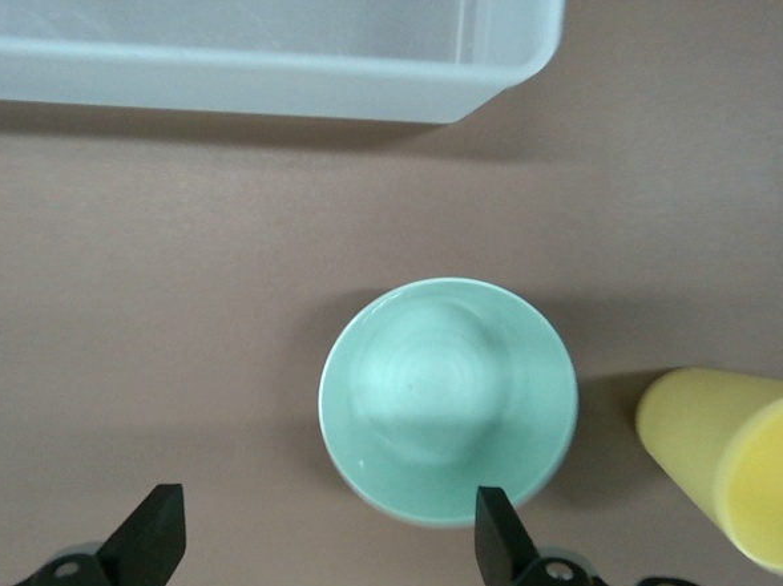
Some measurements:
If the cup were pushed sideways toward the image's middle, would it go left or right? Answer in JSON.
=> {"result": "left"}
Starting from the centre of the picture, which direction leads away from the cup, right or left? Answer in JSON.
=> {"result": "left"}
